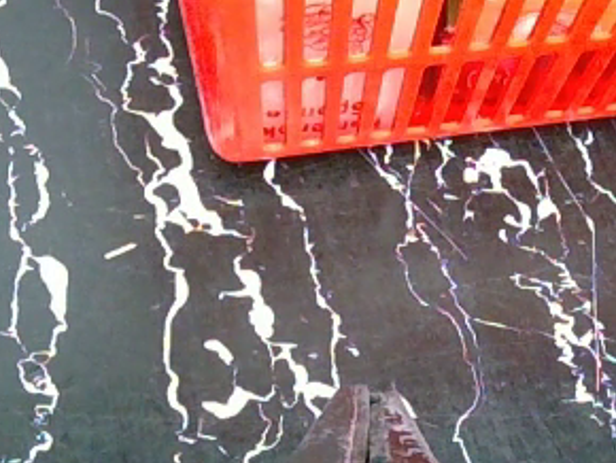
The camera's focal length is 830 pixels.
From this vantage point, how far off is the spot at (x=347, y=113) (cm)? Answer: 31.4
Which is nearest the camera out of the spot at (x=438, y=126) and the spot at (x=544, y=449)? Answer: spot at (x=544, y=449)
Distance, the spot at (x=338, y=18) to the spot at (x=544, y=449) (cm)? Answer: 16.3
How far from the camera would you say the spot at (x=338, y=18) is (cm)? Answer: 26.1
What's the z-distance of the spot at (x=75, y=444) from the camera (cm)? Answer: 27.4
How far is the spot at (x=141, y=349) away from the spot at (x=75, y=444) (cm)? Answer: 3.9
